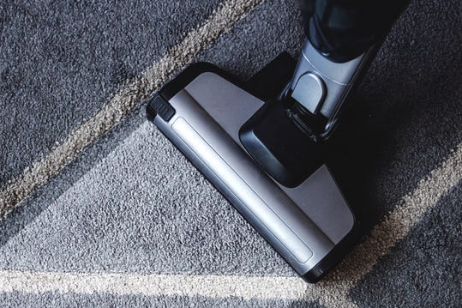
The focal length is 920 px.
Q1. What's the distance from my viewpoint to the silver metal housing, in cm? Leave out the unit.
A1. 93.3

Q2. i need the depth for the surface at 32,232
[cm] Leave out the unit.
A2. 97.9

Q3. The surface at 411,289 — depth, in cm? Leave out the unit.
A3. 96.7

Q4. How far does the surface at 126,12 lie from the point of view of this shot, in cm? Leave out the unit.
A4. 101.1

Q5. Give me the range from the camera to the surface at 118,2. [cm] Leave out the unit.
A5. 101.2

